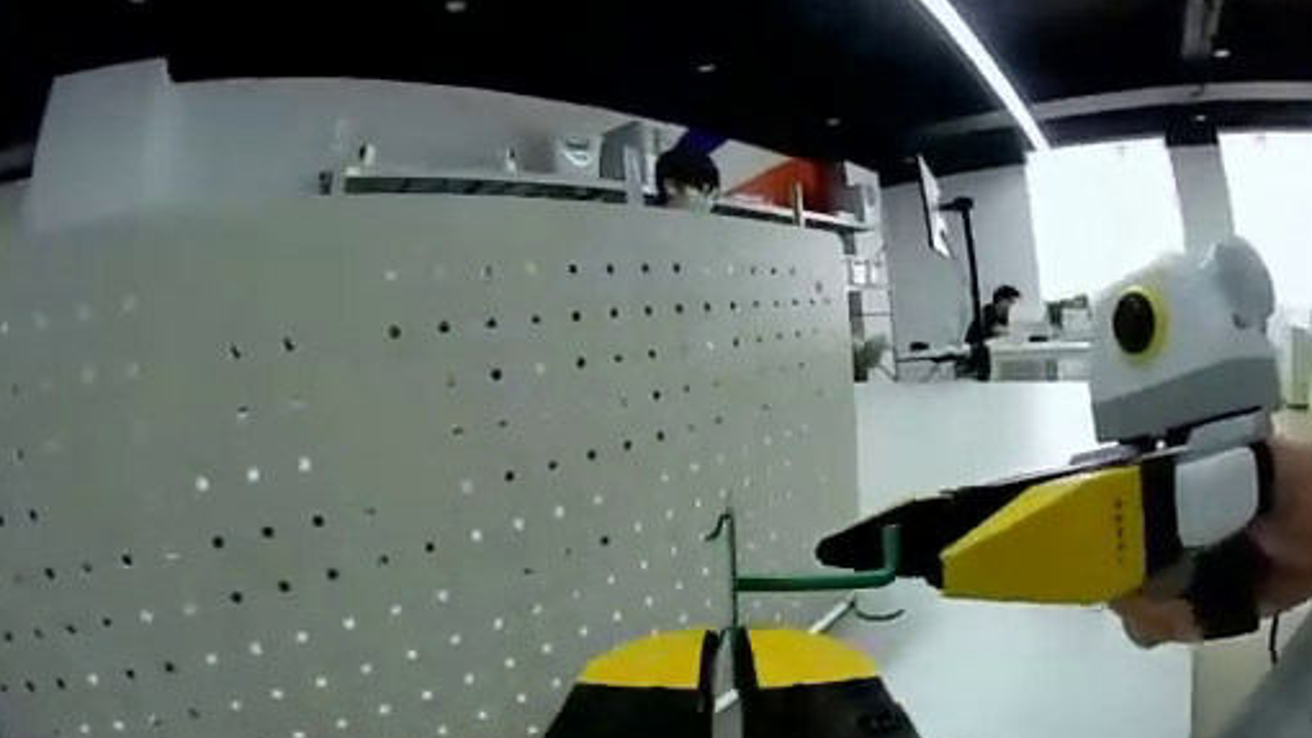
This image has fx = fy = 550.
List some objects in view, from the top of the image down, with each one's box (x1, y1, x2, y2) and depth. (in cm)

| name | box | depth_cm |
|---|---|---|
| white shelf | [332, 167, 628, 203] | 173.7 |
| white desk | [990, 339, 1091, 381] | 312.5 |

